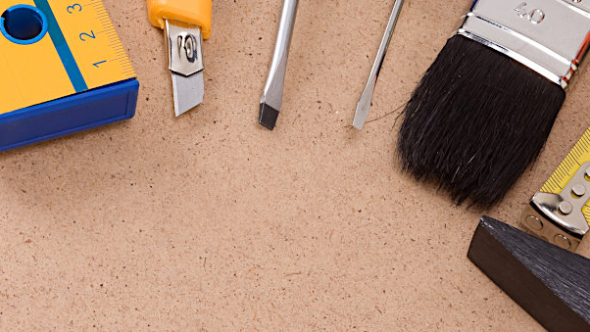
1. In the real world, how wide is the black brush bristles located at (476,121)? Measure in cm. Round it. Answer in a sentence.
The width across the black brush bristles located at (476,121) works out to 5 cm.
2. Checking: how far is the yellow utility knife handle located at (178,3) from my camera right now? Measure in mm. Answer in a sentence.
The yellow utility knife handle located at (178,3) lies at roughly 414 mm from the camera.
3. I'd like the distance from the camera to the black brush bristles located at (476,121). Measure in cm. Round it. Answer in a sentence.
The black brush bristles located at (476,121) lies at roughly 41 cm from the camera.
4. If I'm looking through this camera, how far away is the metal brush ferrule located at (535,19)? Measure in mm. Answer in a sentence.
From the viewpoint of this photo, the metal brush ferrule located at (535,19) is 421 mm away.
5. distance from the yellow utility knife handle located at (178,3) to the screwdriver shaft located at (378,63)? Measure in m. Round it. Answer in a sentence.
The straight-line distance between the yellow utility knife handle located at (178,3) and the screwdriver shaft located at (378,63) is 0.07 m.
